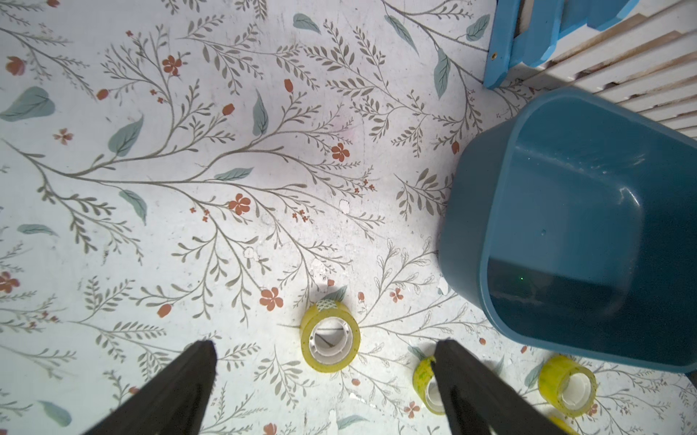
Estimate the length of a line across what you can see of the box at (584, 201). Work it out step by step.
Actual span ≈ 16.8 cm
Edges: (558, 352), (603, 99)
Span in the image = √((603 − 558)² + (352 − 99)²) = 257 px
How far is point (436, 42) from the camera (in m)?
0.214
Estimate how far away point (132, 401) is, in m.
0.065
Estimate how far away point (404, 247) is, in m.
0.221
